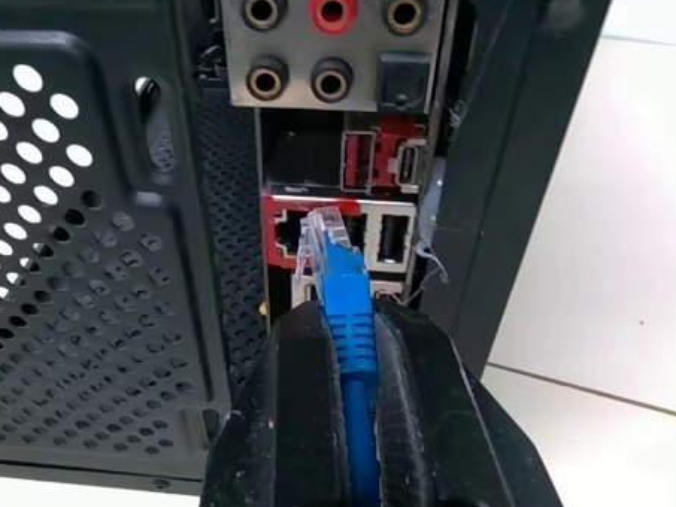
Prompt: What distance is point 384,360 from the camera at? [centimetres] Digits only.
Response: 8.2

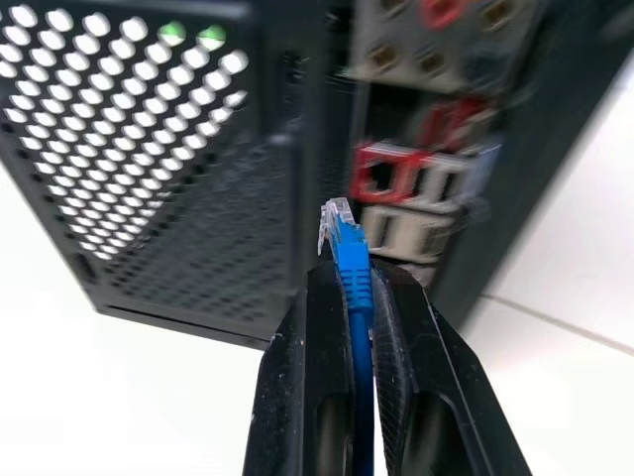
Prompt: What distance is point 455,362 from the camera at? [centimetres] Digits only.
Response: 6.4

